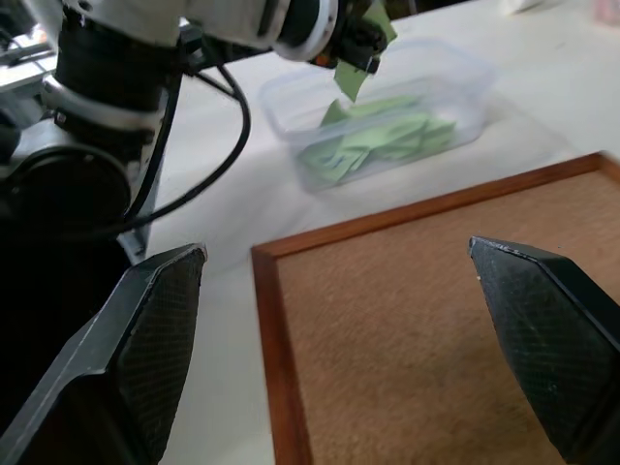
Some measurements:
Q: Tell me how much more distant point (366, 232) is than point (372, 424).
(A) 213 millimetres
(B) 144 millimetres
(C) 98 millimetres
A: (C)
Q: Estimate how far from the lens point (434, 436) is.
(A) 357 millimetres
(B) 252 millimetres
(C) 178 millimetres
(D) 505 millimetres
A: (C)
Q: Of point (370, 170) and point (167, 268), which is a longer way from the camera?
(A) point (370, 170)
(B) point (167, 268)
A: (A)
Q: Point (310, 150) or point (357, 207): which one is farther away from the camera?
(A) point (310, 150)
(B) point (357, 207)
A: (A)
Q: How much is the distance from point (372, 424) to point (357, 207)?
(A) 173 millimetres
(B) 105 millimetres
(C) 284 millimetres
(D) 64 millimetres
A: (A)
